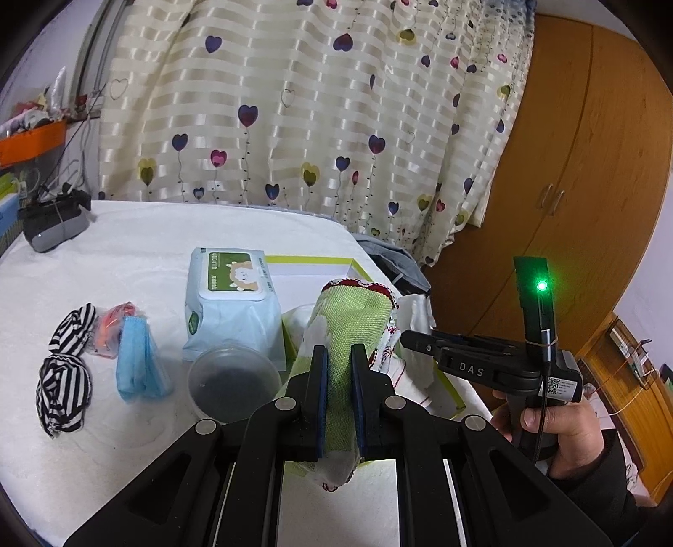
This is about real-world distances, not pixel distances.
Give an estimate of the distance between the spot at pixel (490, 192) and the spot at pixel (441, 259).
373mm
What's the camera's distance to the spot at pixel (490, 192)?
862mm
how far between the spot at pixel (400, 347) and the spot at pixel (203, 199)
639mm
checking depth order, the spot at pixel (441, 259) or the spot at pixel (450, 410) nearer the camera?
the spot at pixel (450, 410)
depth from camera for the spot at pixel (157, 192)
522mm
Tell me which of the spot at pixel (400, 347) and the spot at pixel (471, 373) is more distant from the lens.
the spot at pixel (400, 347)
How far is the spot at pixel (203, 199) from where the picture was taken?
625mm
